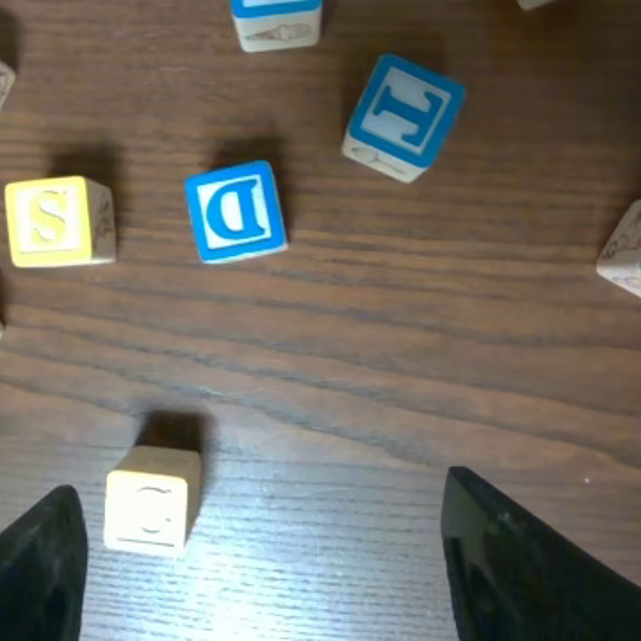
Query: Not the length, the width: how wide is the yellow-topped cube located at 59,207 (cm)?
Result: The width of the yellow-topped cube located at 59,207 is 3.7 centimetres.
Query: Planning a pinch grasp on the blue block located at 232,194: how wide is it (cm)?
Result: For the blue block located at 232,194, the width is 3.0 centimetres.
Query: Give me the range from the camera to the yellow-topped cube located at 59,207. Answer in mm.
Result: The yellow-topped cube located at 59,207 is at a depth of 204 millimetres.
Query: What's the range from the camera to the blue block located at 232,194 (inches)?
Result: In this image, the depth of the blue block located at 232,194 is roughly 7.8 inches.
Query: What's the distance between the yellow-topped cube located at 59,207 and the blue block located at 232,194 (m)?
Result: Between the yellow-topped cube located at 59,207 and the blue block located at 232,194, the distance is 0.062 metres.
